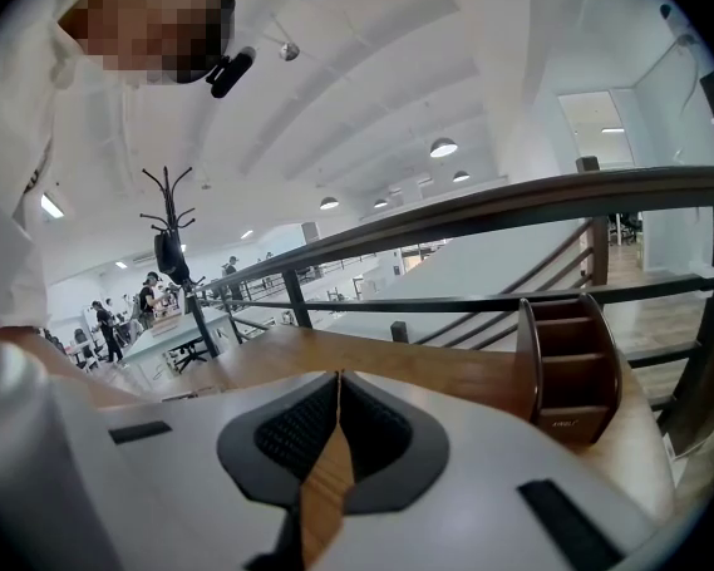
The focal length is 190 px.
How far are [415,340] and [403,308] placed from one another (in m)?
2.043

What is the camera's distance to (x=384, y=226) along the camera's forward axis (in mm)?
456

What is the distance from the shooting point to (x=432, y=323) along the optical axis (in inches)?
85.18

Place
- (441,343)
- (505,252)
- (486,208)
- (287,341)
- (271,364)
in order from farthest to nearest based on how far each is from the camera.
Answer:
(441,343) → (505,252) → (287,341) → (271,364) → (486,208)

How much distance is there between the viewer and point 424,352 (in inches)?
15.10

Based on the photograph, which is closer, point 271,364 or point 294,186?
point 271,364

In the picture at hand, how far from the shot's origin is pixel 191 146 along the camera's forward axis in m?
2.285

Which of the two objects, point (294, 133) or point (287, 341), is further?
point (294, 133)

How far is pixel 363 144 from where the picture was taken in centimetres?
414.3

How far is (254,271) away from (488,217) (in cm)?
107.7

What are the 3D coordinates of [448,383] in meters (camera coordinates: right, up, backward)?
(0.156, -0.165, -0.287)

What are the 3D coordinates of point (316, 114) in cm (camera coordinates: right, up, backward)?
(-74.8, 337.0, -291.5)

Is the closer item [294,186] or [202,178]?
[202,178]

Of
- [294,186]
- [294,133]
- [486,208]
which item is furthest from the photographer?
[294,186]

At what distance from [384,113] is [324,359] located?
15.307ft

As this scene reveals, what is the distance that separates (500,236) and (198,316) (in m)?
2.444

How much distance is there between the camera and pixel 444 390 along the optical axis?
275 millimetres

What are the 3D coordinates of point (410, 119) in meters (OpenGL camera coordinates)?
(1.258, 3.683, -3.356)

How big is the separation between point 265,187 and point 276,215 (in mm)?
874

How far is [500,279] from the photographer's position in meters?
1.611

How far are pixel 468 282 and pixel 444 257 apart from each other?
1.190 ft

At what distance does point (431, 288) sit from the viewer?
6.773 feet

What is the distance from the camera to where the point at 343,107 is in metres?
2.852
